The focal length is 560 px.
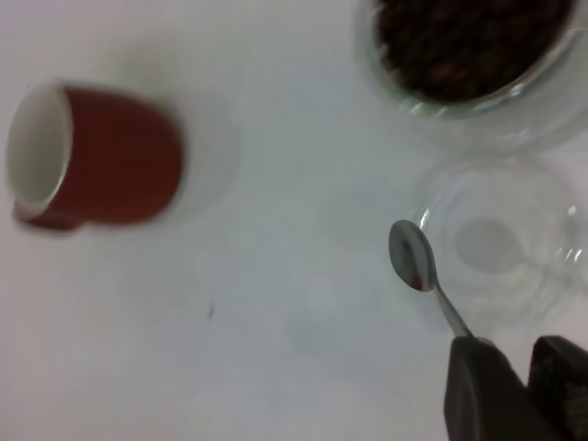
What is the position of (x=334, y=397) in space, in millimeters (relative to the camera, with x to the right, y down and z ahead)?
(25, 96, 313)

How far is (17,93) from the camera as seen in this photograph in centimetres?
54.3

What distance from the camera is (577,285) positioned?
24.4 centimetres

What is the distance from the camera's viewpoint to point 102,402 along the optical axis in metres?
0.441

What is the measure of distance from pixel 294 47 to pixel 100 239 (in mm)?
225

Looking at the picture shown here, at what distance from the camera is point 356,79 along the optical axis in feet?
1.044

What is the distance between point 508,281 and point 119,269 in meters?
0.292

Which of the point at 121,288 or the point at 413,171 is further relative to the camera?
the point at 121,288

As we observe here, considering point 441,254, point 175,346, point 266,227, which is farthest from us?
point 175,346

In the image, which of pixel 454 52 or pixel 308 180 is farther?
pixel 308 180

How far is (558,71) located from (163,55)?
27.5 centimetres

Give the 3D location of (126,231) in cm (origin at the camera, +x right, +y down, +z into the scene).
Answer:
(-12.6, 0.5, 43.4)

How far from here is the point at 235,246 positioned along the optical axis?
1.198 feet

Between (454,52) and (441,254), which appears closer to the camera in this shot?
(454,52)

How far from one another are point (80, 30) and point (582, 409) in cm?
48.9

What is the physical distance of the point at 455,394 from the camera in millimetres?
121

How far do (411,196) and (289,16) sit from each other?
5.62 inches

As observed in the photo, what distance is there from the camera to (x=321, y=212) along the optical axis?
327 mm

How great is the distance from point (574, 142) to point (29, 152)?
1.053ft

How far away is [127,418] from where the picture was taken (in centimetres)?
42.2

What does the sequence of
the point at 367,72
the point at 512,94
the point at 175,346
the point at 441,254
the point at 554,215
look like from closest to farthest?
1. the point at 512,94
2. the point at 554,215
3. the point at 441,254
4. the point at 367,72
5. the point at 175,346

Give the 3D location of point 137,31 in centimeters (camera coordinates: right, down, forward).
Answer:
(-11.8, -15.1, 43.8)

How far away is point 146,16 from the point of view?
1.417ft
